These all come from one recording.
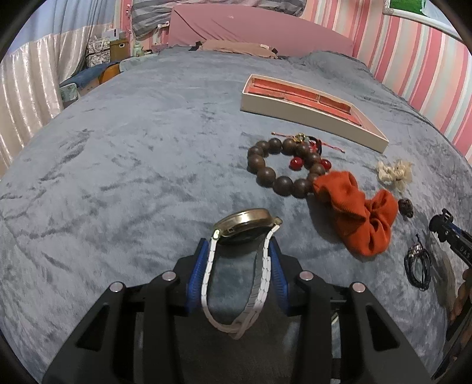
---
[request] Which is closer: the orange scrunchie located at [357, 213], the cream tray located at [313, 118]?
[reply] orange scrunchie
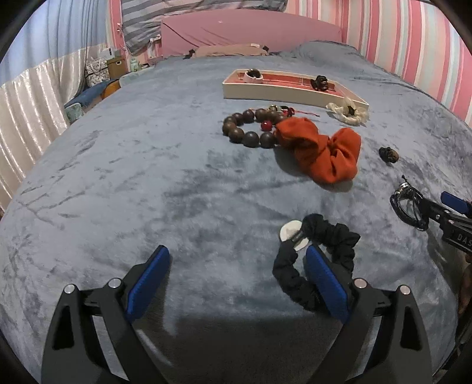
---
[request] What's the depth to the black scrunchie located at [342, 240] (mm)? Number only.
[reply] 109
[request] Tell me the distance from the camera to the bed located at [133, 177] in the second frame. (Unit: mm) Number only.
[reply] 179
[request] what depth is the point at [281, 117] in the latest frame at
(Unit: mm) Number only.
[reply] 235
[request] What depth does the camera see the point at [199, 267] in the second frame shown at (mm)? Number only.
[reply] 116
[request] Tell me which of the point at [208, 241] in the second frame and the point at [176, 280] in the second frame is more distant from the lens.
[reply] point at [208, 241] in the second frame
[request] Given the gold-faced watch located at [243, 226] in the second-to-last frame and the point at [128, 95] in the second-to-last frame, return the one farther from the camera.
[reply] point at [128, 95] in the second-to-last frame
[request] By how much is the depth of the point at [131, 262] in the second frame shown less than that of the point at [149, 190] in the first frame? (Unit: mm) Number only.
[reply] 49
